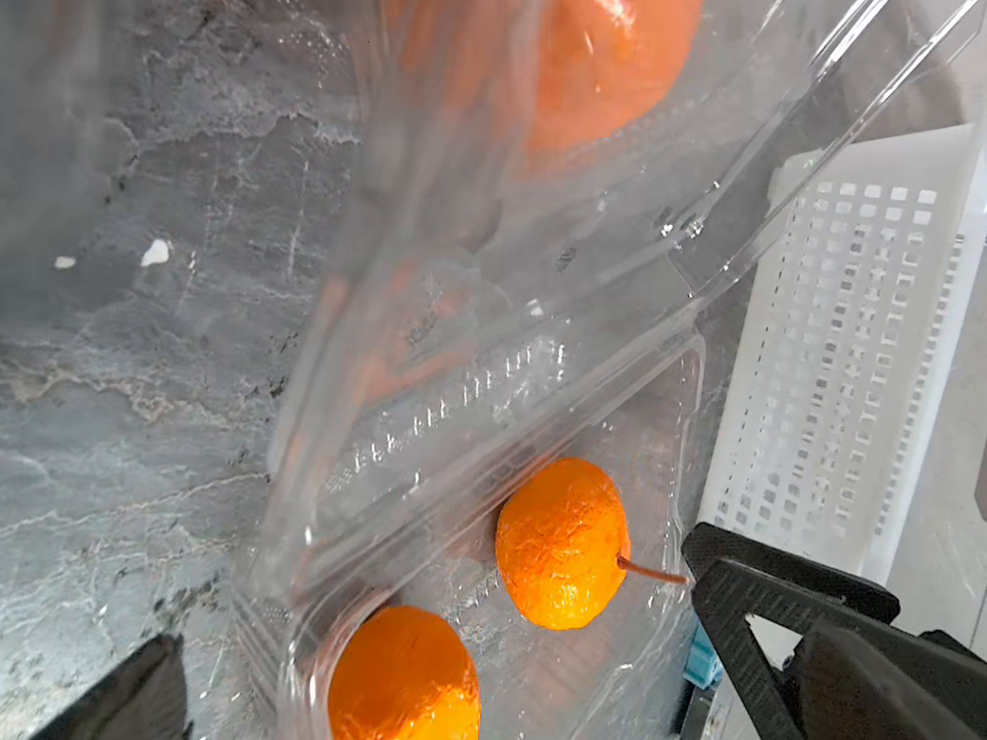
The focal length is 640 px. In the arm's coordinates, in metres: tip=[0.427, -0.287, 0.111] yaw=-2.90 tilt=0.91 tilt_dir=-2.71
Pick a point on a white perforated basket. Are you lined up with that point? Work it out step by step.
White perforated basket: pixel (867, 273)
Where the gripper would land if lowered vertically: (194, 466)
Error right in the image ≈ 0.336 m
Error up in the image ≈ -0.011 m (as if seen from straight overhead; perspective puts the point's pixel above the landing spot)
Image right, in the arm's axes = (cos(yaw), sin(yaw)) = (cos(-2.90), sin(-2.90)) = (-0.971, -0.239)
Image up, in the arm's axes = (-sin(yaw), cos(yaw)) = (0.239, -0.971)
Move = error right × image right + error up × image up = 0.336 × (-0.971, -0.239) + (-0.011) × (0.239, -0.971) = (-0.329, -0.070) m
New position = tip + move = (0.427, -0.287) + (-0.329, -0.070) = (0.098, -0.357) m
Length of the move = √((-0.329)² + (-0.070)²) = 0.336 m
Lined up (within 0.02 m)? 0.336 ≥ 0.02, so no
